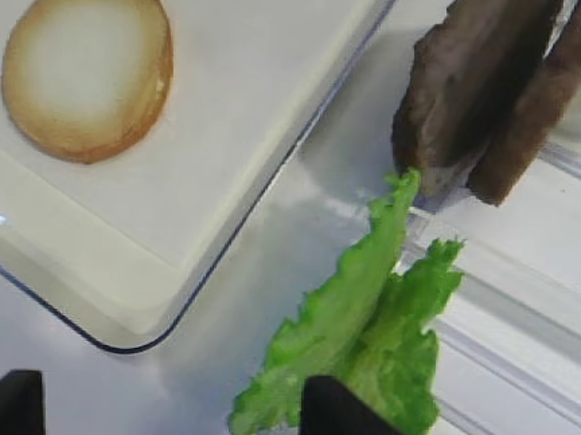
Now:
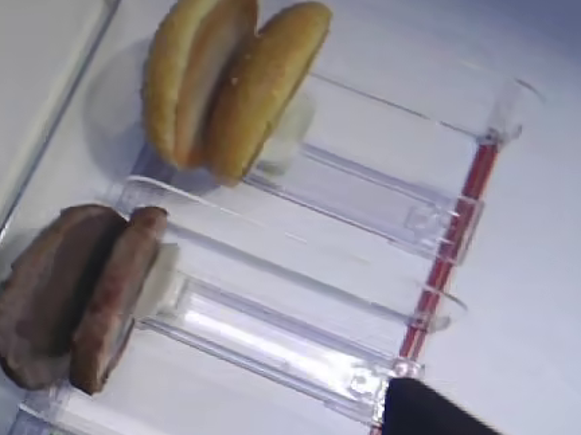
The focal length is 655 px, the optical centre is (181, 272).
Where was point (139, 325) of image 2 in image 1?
hidden
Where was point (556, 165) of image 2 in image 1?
out of view
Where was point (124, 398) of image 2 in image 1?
[497, 237]
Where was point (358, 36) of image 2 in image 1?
out of view
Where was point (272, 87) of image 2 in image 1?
out of view
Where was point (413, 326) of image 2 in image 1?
out of view
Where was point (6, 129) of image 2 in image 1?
out of view
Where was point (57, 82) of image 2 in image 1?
out of view
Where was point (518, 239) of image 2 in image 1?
out of view
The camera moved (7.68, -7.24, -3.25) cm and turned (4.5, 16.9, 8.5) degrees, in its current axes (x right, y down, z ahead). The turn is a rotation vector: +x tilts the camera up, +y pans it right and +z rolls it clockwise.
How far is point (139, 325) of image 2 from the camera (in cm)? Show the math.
Same point in image 1: hidden, so can't triangulate
Depth by eye: about 35.7 cm
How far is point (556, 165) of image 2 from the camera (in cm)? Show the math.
Same point in image 1: out of view, so can't triangulate
Depth by eye: about 36.9 cm
